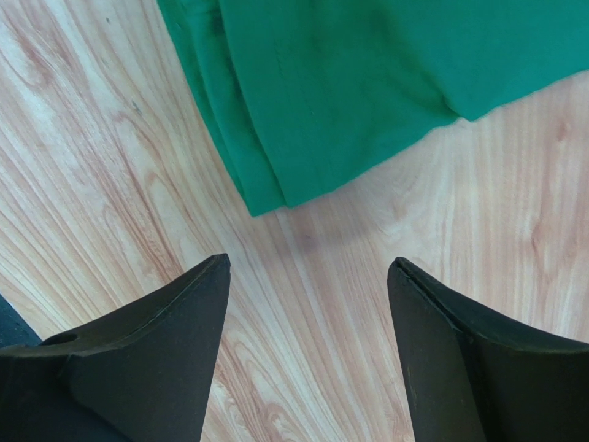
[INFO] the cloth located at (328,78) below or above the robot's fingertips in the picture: above
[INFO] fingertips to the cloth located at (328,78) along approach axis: 44 mm
